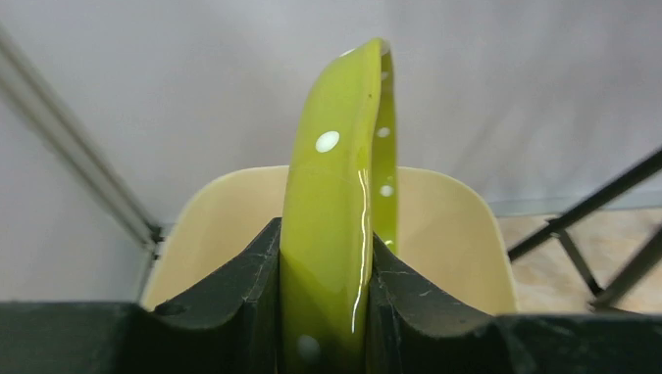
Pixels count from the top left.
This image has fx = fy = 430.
Is it more than 70cm from the camera to pixel <48, 33>? (yes/no)
no
Distance of pixel <614, 96> from the lens in cm? A rough figure will do. Number only.
45
Which lies at the greater depth: pixel <237, 150> or pixel <393, 36>?
pixel <237, 150>
Depth check: is pixel <512, 39> in front of pixel <74, 156> from the camera's point of view? (yes/no)
yes
